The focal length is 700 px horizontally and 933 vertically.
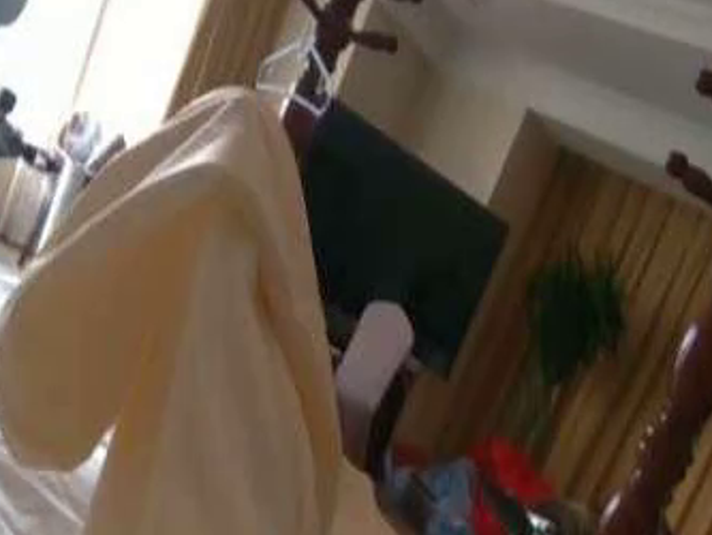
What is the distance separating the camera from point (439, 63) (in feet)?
18.858

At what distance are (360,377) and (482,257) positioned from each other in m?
0.991

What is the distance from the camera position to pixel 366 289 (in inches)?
186.42

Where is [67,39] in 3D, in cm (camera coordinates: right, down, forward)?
(-190.8, -113.4, 449.7)

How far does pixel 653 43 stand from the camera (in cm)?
407.8

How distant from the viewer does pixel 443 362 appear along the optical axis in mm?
4772

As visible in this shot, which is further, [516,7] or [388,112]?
[388,112]

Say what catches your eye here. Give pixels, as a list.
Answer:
- pale yellow shirt [202, 309]

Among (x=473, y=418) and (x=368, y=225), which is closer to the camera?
(x=368, y=225)

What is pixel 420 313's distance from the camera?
4750 mm

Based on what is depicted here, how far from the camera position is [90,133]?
12.269 feet

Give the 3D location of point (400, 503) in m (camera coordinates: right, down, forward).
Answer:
(0.289, 1.169, 4.587)

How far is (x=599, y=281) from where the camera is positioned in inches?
203.54

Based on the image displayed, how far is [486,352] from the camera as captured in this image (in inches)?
222.26

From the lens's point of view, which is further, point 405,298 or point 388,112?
point 388,112

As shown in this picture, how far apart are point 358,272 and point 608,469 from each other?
6.662 feet

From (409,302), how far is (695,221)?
1956mm

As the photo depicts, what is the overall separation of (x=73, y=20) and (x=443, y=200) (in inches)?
102.00
